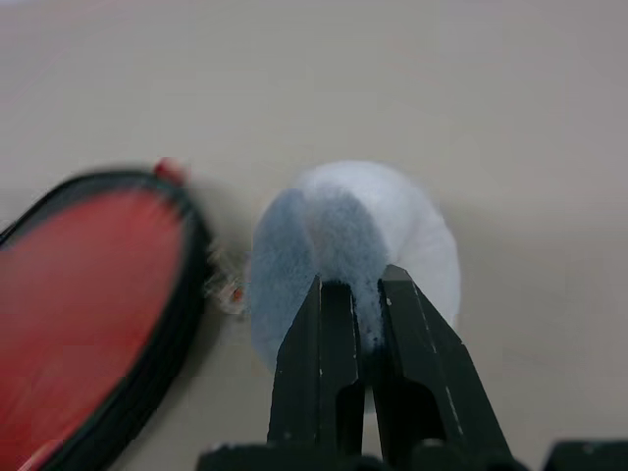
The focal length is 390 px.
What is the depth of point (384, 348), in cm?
7.0
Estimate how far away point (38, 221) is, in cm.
24.6
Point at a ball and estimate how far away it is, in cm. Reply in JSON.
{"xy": [343, 235], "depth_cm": 8.2}
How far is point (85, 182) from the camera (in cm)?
25.2
